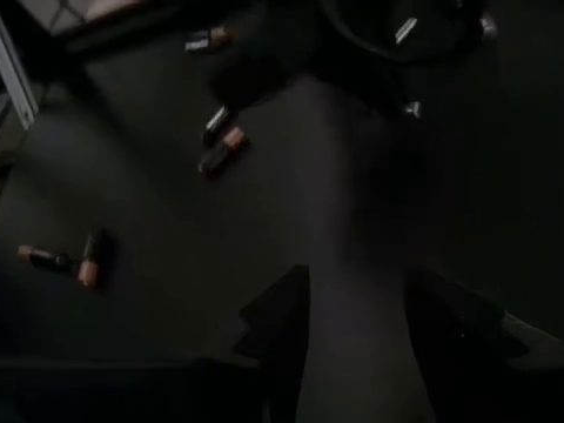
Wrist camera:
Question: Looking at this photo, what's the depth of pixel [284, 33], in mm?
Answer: About 170 millimeters.

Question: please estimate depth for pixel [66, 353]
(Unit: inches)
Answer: Approximately 11.9 inches.

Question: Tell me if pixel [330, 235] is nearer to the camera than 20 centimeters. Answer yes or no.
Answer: no

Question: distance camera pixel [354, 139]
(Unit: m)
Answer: I'd estimate 0.305 meters.

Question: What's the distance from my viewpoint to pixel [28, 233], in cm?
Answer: Roughly 39.5 centimeters from the viewpoint.

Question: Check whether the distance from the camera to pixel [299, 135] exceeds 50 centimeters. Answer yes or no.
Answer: no

